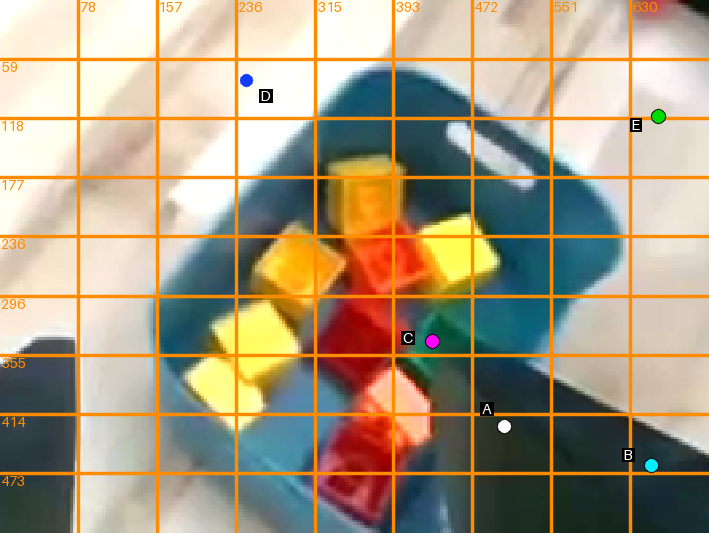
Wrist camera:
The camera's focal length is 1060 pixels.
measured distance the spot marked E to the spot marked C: 23.0 cm.
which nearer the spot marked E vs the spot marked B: The spot marked B.
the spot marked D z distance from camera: 57.7 cm.
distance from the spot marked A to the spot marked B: 1.3 cm.
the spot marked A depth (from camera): 9.1 cm.
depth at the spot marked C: 51.7 cm.
